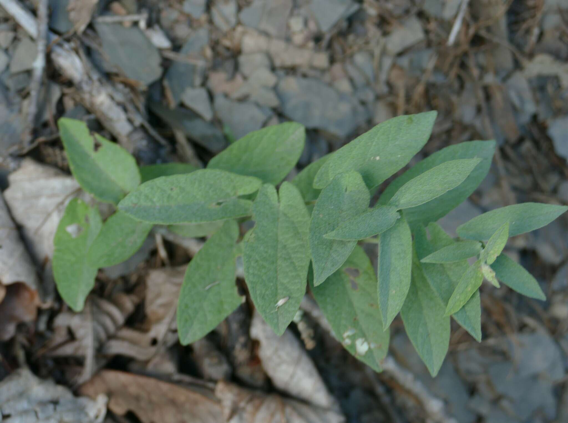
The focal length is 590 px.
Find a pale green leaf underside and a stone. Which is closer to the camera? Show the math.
Pale green leaf underside: pixel (278, 254), depth ≈ 19.4 cm
Stone: pixel (320, 106), depth ≈ 31.2 cm
Depths: 19.4 < 31.2
Closer: pale green leaf underside
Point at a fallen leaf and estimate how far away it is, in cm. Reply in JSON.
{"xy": [290, 365], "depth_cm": 27.0}
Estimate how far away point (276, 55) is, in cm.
31.0
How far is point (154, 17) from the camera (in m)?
0.29
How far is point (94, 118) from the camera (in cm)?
27.2
